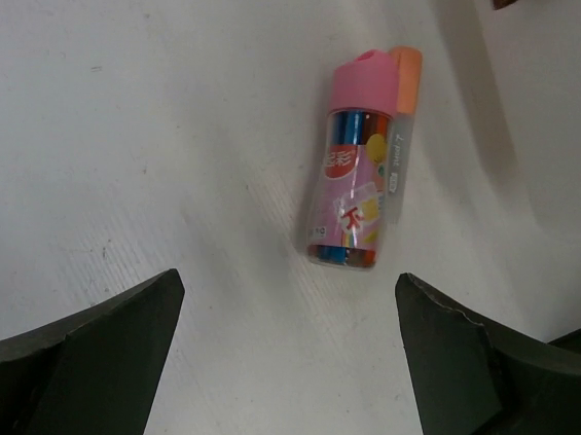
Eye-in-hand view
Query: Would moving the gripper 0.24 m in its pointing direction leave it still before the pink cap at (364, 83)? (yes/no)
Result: No
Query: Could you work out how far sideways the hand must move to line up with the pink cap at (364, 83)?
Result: 4.0 cm to the right, roughly.
